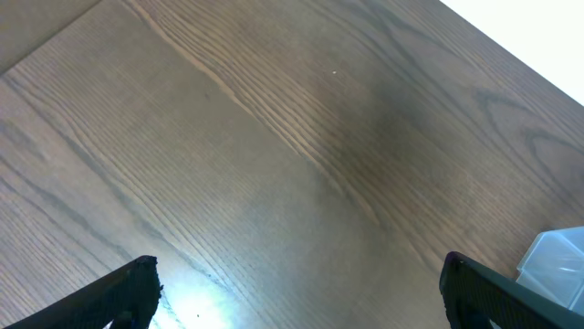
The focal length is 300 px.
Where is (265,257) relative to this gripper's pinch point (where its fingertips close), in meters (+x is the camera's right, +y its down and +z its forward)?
(-0.034, 0.079, 0.269)

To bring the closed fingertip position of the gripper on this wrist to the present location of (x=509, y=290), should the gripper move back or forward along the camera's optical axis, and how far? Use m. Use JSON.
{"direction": "back", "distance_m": 0.027}

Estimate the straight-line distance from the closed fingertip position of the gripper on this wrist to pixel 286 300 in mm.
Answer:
289

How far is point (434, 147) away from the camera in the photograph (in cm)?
41.5

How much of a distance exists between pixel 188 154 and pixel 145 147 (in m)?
0.057

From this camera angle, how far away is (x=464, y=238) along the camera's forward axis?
15.23 inches

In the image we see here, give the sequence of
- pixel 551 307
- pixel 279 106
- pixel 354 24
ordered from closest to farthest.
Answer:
1. pixel 551 307
2. pixel 279 106
3. pixel 354 24

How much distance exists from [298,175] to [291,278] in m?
0.129

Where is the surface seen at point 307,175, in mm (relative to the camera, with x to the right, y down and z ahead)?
(17, 14, 392)

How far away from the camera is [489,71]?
450 mm

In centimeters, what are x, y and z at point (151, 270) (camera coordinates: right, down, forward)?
(-4.5, 3.3, 9.2)

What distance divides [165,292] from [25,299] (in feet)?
0.514

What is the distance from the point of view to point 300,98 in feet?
1.372

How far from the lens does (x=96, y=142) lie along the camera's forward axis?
1.254 feet

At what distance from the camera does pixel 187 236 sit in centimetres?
36.4

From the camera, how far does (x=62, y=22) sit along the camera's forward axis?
419 millimetres

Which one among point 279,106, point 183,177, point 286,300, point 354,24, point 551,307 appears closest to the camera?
point 551,307

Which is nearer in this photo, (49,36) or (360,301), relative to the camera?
(360,301)

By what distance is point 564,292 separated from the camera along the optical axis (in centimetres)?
37.1

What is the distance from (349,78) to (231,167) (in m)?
0.214

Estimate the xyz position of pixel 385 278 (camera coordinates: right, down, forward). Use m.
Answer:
(0.115, 0.141, 0.369)

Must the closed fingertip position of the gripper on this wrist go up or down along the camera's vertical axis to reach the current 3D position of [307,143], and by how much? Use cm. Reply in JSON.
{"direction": "up", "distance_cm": 6.2}

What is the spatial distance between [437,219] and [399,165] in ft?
0.283

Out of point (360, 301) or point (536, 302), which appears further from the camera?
point (360, 301)

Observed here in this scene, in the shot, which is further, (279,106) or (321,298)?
(279,106)

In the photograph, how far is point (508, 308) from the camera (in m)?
0.067

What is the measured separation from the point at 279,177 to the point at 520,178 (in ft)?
1.109
